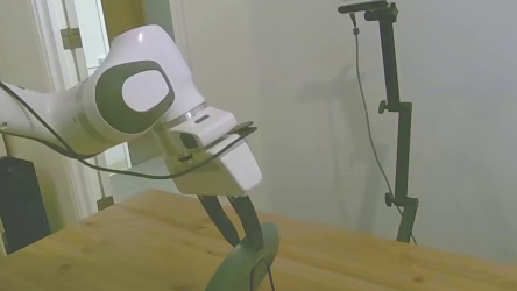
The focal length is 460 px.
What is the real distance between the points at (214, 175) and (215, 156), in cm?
5.1
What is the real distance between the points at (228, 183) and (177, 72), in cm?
16.2
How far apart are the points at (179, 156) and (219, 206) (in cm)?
12.1
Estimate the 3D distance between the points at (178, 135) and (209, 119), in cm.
4.5
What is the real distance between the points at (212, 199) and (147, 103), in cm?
22.3
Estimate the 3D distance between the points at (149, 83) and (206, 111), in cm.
10.5
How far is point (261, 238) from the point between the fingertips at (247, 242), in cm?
4.7
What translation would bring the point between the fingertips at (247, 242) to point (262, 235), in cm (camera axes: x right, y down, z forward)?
1.9, -1.9, -3.9
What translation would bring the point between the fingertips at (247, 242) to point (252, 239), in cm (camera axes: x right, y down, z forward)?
0.3, -1.6, -4.6
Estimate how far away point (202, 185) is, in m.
0.666
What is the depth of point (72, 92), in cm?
58.5
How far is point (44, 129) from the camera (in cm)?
59.2
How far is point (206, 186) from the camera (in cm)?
65.5
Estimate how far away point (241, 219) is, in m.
0.637
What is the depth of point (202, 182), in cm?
66.0
